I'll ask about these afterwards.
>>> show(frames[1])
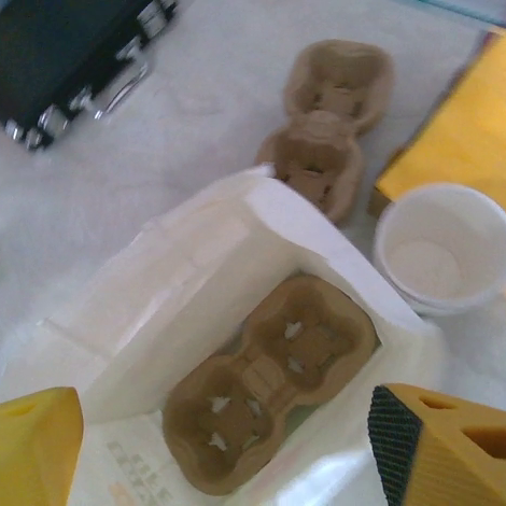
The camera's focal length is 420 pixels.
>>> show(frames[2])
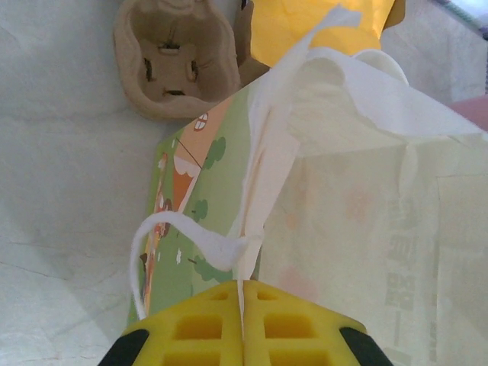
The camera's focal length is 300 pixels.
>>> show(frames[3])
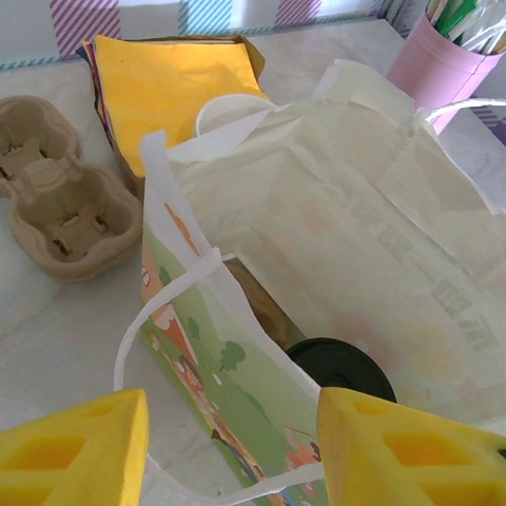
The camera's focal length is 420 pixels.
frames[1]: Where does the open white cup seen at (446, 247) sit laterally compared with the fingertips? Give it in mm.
Right by 191 mm
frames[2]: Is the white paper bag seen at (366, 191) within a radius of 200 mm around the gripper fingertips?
Yes
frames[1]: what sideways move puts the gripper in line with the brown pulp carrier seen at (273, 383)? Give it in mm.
Right by 45 mm
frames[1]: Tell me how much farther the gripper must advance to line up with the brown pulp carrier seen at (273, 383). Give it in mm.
217 mm
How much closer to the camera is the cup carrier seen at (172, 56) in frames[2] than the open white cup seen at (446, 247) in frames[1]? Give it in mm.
69 mm
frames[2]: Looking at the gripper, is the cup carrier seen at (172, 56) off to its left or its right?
Left
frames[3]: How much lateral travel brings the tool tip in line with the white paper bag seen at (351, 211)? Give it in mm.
Right by 79 mm
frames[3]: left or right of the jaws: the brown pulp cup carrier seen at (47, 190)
Left
